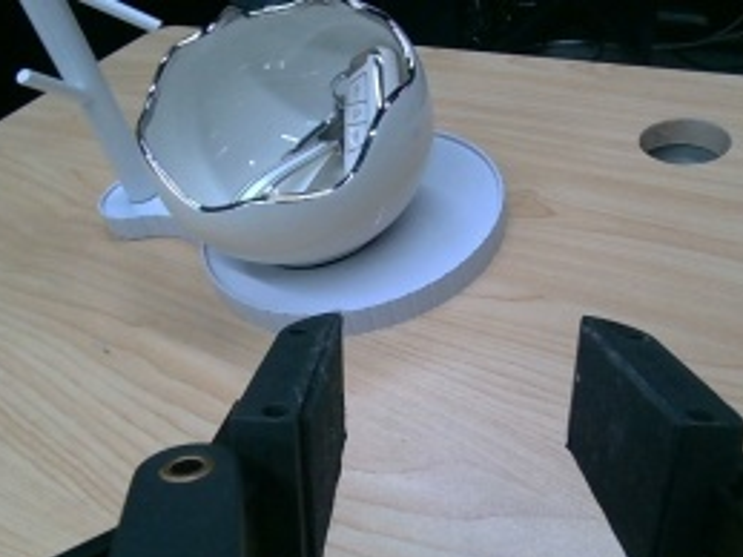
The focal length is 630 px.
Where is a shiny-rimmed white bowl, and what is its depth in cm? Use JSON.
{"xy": [242, 90], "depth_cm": 33.3}
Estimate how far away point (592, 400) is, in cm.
9.7
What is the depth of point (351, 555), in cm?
22.3
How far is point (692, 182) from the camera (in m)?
0.334
